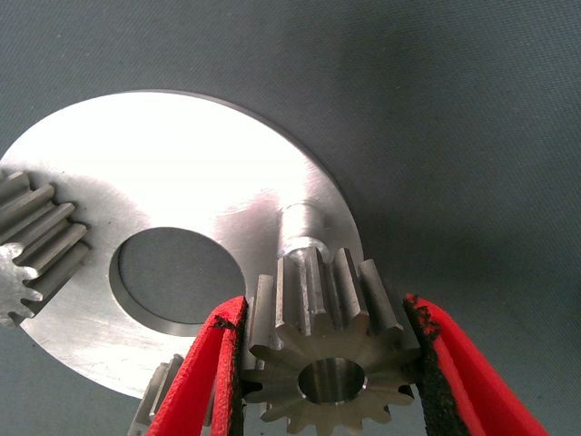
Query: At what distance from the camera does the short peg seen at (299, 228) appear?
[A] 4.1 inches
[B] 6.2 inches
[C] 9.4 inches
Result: [A] 4.1 inches
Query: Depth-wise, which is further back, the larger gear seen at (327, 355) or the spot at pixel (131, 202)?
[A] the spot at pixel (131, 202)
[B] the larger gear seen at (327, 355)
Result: [A] the spot at pixel (131, 202)
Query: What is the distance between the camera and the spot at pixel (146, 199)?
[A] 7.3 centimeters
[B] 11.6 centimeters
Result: [B] 11.6 centimeters
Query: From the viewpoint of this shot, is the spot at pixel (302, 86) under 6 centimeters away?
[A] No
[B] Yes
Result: [A] No
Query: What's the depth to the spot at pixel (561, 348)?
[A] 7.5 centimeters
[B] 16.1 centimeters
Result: [B] 16.1 centimeters
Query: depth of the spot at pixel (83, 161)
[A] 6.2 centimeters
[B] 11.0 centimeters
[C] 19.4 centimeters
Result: [B] 11.0 centimeters
